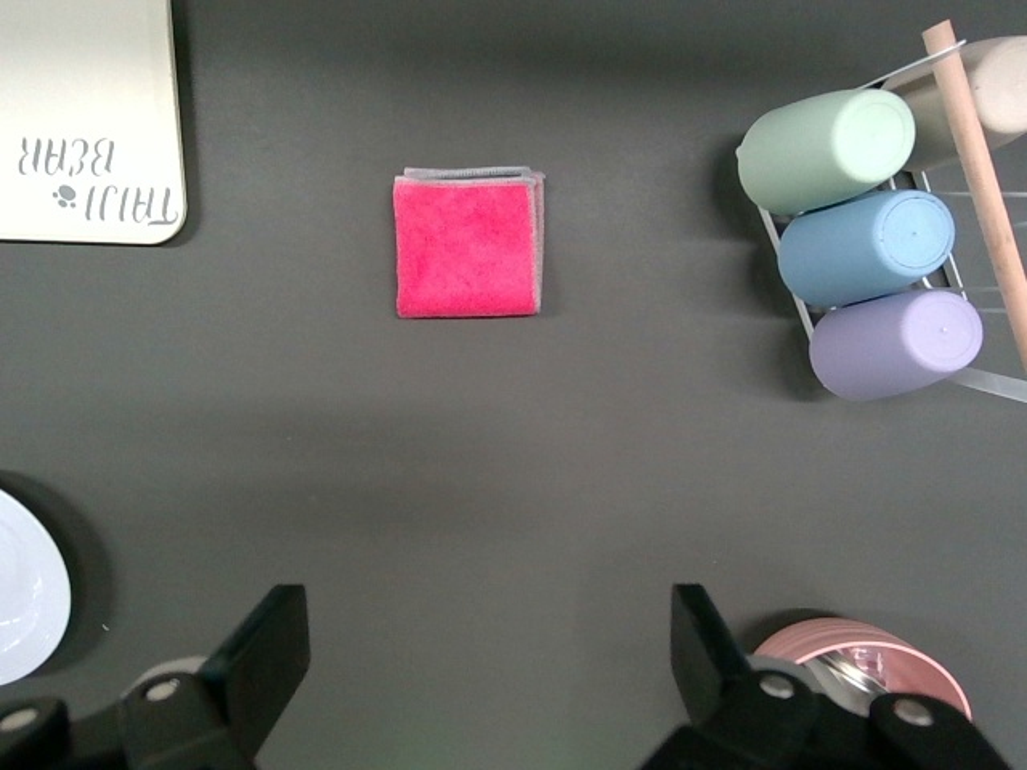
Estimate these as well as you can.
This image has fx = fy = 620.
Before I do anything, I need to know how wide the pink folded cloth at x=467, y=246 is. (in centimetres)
12.1 centimetres
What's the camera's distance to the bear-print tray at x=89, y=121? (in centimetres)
50.9 centimetres
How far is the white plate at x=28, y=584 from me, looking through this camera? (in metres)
0.588 metres
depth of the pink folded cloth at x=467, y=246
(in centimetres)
50.8 centimetres
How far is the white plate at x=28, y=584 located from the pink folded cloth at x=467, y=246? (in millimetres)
530 millimetres
